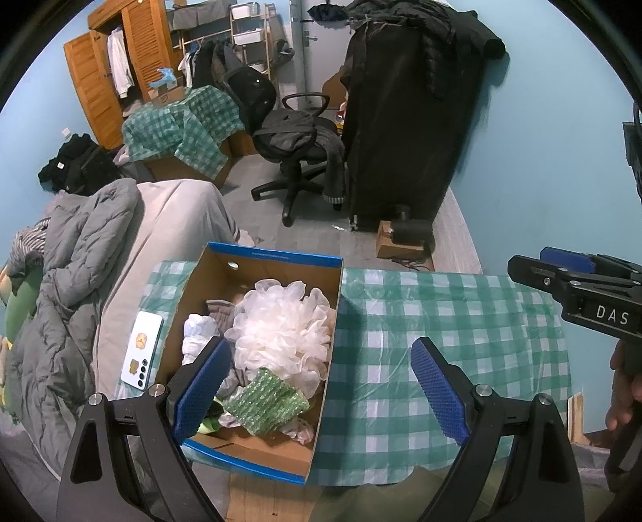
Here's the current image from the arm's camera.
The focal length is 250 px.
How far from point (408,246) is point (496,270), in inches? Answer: 22.6
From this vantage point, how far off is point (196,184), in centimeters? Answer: 106.4
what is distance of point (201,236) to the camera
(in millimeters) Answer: 1026
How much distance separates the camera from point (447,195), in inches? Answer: 42.2
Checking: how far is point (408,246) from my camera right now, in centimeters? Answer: 124.9
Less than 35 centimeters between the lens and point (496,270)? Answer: no
